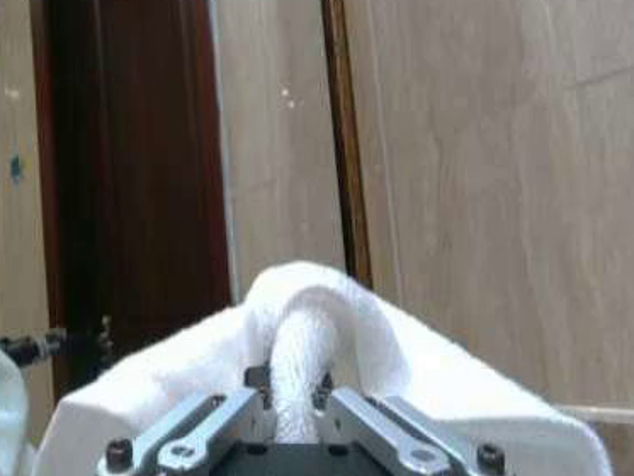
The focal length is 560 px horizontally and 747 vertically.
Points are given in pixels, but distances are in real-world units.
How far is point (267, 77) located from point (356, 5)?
202 millimetres

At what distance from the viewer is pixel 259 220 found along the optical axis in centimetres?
101.5

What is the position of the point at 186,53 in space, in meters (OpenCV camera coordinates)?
(-0.309, -0.325, 1.268)

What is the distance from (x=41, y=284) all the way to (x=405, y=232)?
120.4 cm

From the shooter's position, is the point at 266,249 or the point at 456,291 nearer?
the point at 456,291

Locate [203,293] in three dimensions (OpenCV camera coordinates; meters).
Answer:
(-0.260, 0.092, 1.244)

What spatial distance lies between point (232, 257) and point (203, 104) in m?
0.24

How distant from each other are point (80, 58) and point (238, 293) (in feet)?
2.99

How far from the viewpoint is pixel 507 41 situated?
2.451 feet

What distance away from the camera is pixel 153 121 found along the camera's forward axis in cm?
138.0

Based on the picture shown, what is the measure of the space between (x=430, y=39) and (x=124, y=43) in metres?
0.97

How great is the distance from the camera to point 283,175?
982mm

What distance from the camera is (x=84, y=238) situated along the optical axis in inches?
61.29

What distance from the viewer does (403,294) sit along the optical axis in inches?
33.35

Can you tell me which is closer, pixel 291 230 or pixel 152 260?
pixel 291 230

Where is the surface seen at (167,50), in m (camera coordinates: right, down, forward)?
(-0.372, -0.349, 1.334)

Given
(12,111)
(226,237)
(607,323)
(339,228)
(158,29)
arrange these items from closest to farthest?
1. (607,323)
2. (339,228)
3. (226,237)
4. (158,29)
5. (12,111)

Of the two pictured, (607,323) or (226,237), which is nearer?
(607,323)

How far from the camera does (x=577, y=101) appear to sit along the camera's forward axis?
69.8 centimetres

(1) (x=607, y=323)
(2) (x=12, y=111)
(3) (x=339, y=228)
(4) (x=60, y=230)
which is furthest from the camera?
(2) (x=12, y=111)

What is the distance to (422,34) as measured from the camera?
82.0 centimetres

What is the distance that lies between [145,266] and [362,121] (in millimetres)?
780

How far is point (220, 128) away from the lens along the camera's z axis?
3.509 ft
